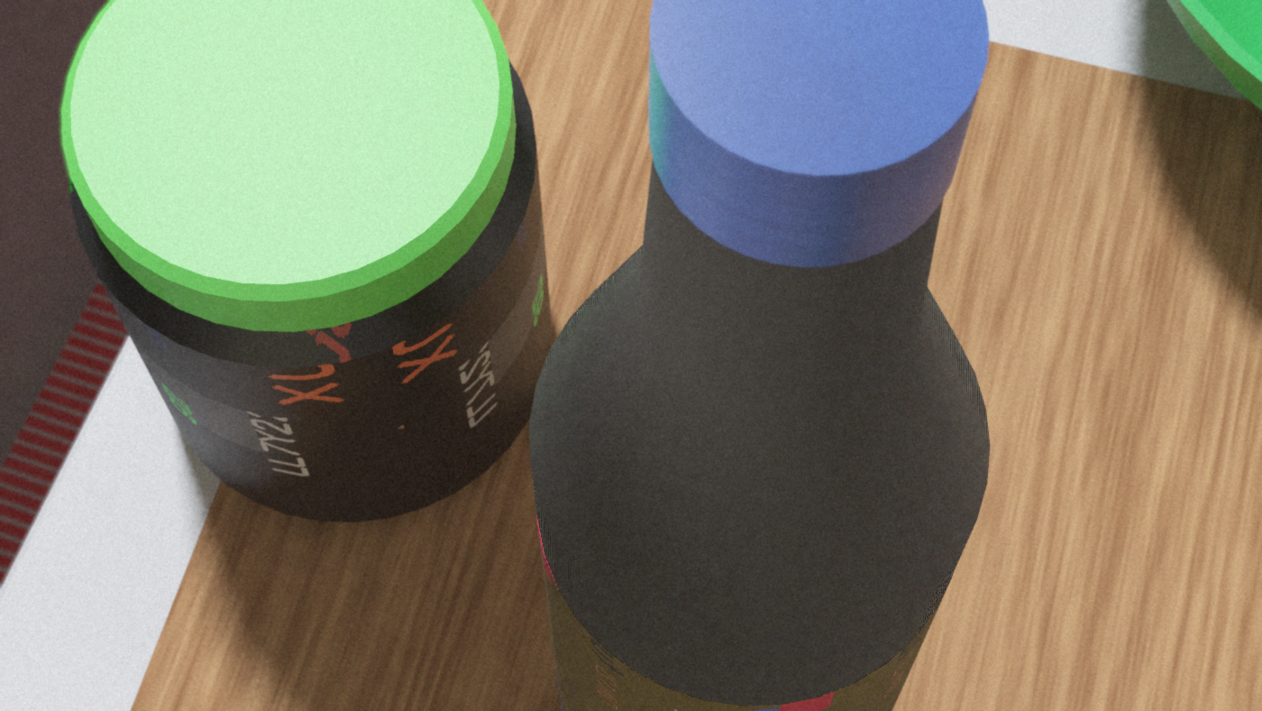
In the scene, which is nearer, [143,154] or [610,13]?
[143,154]

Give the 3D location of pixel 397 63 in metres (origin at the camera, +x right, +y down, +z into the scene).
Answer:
(-0.038, -0.048, 0.332)

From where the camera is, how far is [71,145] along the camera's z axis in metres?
0.326

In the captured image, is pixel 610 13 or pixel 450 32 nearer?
pixel 450 32

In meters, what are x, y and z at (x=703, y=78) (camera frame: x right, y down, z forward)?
(0.006, -0.024, 0.176)

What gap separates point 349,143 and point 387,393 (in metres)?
0.046

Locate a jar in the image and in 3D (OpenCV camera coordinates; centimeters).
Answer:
(317, 238), at (-4.9, -1.8, 31.8)

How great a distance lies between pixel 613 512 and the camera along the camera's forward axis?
0.243 m

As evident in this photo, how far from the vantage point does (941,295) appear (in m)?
0.425

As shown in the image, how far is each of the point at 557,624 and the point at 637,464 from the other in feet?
0.234

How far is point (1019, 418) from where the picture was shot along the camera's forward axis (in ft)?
1.356

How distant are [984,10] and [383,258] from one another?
0.156m

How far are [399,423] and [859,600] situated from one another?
13.5cm

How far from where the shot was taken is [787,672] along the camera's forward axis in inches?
10.12

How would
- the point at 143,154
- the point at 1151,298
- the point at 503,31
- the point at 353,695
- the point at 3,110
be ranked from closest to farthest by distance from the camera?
the point at 143,154 < the point at 353,695 < the point at 1151,298 < the point at 503,31 < the point at 3,110

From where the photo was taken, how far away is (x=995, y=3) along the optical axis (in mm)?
457

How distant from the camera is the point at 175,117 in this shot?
12.90 inches

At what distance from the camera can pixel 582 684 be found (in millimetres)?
305
